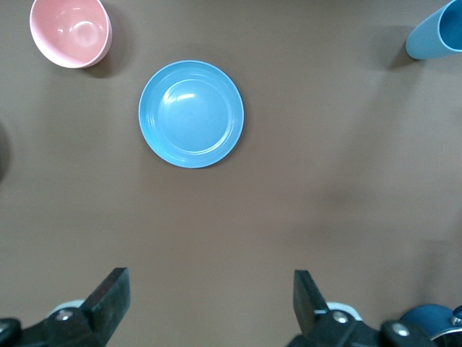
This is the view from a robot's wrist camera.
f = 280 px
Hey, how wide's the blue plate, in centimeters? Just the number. 19.9
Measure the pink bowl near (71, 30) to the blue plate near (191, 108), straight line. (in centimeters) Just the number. 26.4
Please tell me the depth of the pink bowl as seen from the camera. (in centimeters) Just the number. 51.6
